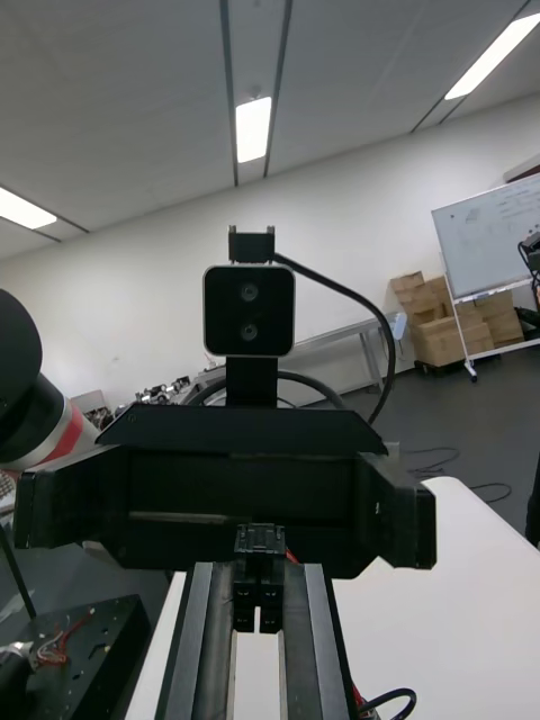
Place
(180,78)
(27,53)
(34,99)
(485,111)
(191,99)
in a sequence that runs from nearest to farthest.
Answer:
(27,53) < (34,99) < (180,78) < (191,99) < (485,111)

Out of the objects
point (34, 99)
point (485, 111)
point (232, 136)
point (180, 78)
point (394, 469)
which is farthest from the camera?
point (485, 111)

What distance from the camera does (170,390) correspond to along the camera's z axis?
199.29 inches

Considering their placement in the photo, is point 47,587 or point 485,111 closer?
point 47,587

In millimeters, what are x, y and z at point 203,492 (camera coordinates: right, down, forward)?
(-22, 48, 164)

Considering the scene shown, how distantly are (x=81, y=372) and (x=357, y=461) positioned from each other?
226.14 inches

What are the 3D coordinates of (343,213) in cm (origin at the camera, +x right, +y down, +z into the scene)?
(96.2, -178.6, 531.9)

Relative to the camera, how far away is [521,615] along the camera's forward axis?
0.64 meters

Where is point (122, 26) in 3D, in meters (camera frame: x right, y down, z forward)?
(-0.742, -1.756, 2.291)

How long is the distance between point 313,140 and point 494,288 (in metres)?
2.53

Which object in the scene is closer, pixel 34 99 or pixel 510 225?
pixel 34 99

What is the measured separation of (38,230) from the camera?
4778 mm

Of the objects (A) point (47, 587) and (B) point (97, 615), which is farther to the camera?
(A) point (47, 587)

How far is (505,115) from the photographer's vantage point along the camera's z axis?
5.18m

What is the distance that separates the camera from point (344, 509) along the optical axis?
159mm

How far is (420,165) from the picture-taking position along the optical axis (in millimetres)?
5267

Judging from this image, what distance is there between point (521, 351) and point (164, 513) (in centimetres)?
596.3

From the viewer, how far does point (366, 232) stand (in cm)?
532.9

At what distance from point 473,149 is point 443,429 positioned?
142.92 inches

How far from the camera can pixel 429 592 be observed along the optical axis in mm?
746

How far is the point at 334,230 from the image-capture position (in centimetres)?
533.6

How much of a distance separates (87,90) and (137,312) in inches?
115.06

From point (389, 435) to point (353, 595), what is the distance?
10.570 ft
